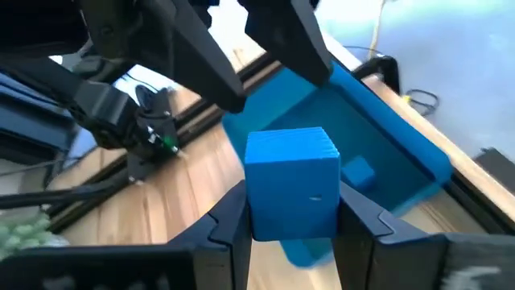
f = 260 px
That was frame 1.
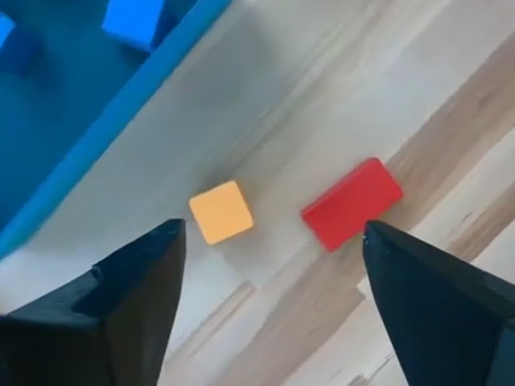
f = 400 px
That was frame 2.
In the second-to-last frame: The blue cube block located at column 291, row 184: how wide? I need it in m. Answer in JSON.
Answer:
{"result_m": 0.029}
